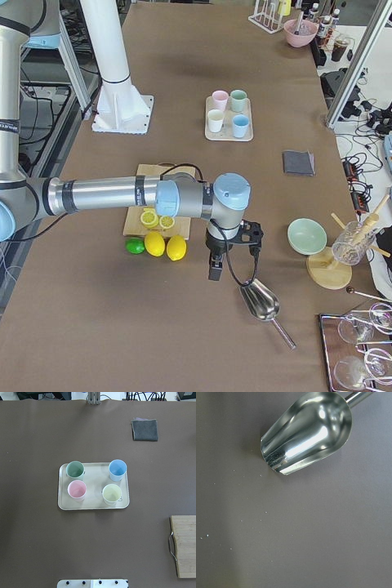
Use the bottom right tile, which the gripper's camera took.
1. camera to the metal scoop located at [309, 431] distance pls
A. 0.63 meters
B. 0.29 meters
B
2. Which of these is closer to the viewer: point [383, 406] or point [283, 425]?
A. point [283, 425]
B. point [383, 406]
A
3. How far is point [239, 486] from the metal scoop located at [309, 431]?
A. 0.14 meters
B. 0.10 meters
A
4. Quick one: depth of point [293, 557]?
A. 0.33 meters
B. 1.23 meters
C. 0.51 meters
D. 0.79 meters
A
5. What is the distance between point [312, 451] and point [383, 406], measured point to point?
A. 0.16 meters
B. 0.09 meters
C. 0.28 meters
A
